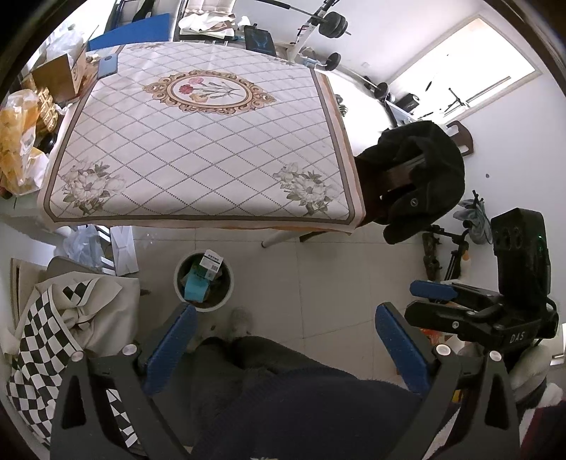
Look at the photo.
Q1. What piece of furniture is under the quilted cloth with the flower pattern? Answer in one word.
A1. Table

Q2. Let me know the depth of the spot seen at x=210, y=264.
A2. 785mm

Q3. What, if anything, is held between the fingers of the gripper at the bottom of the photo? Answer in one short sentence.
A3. The gripper is not holding anything.

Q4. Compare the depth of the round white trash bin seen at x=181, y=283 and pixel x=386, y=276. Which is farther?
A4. pixel x=386, y=276

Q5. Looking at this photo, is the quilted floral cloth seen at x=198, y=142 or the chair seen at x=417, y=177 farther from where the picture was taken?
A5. the chair

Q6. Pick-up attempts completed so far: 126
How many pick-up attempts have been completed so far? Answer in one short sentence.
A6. So far, 126 pick-up attempts have been completed.

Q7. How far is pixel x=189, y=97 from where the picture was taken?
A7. 446mm

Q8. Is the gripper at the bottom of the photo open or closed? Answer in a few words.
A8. It is open.

